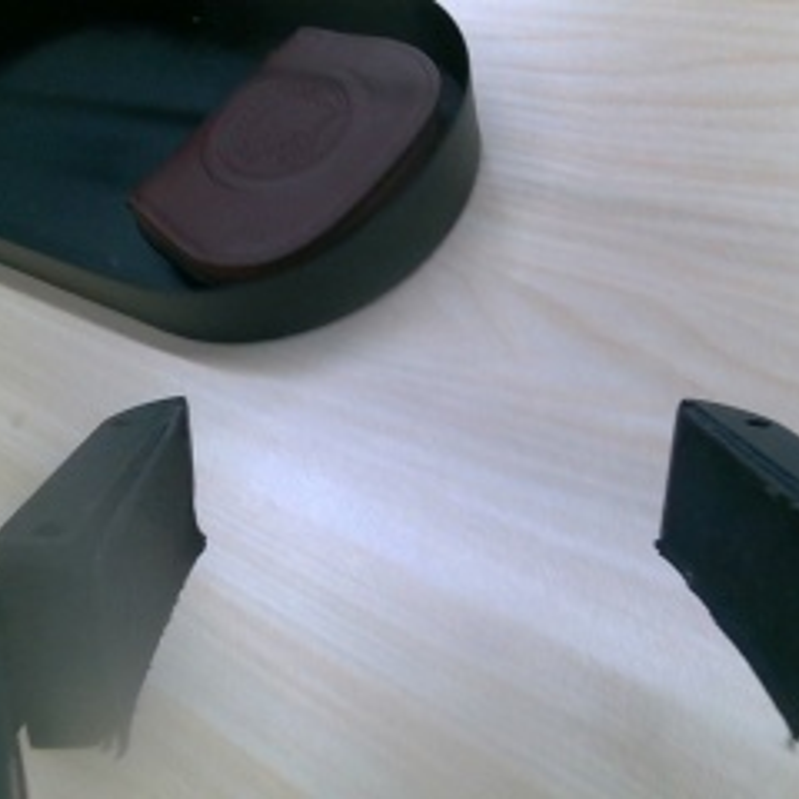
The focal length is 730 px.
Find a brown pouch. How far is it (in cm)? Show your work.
Position in the image: (294, 158)
Opposite edges: (183, 268), (407, 45)
Span in pixels = √((407 − 183)² + (268 − 45)²) = 316 px
Actual span ≈ 10.9 cm
Distance from the camera = focal length × actual span / span in pixels = 730 × 10.9 / 316 = 25.2 cm
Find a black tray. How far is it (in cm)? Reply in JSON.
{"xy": [51, 94], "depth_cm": 34.9}
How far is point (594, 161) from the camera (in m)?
0.240
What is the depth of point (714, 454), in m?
0.089
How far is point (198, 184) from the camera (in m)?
0.242
